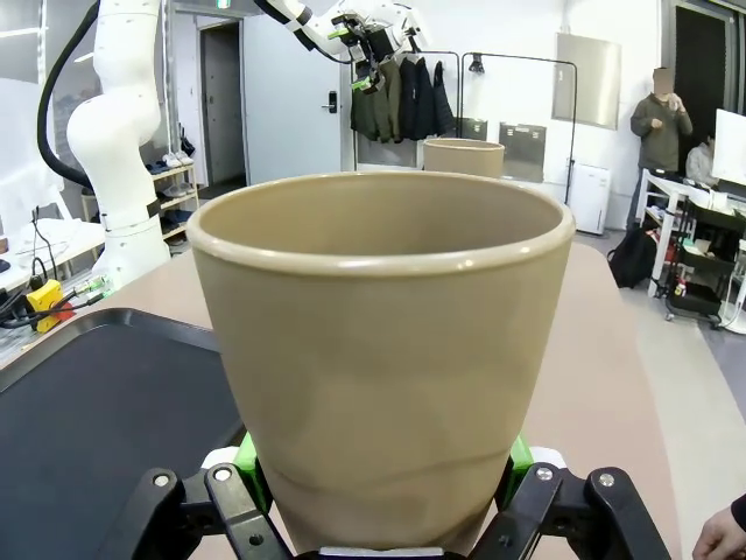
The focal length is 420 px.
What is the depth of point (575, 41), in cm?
290.8
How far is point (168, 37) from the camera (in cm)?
276.9
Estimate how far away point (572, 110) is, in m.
3.184
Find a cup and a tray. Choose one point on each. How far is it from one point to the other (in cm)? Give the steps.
Cup: pixel (480, 158), depth: about 38.8 cm
Tray: pixel (122, 396), depth: about 29.1 cm
Difference across the image: about 37.3 cm
Depth difference = 38.8 - 29.1 = 9.7 cm
Straight-line distance = sqrt(difference across the image^2 + depth difference^2) = sqrt(37.3^2 + 9.7^2) = 38.5 cm
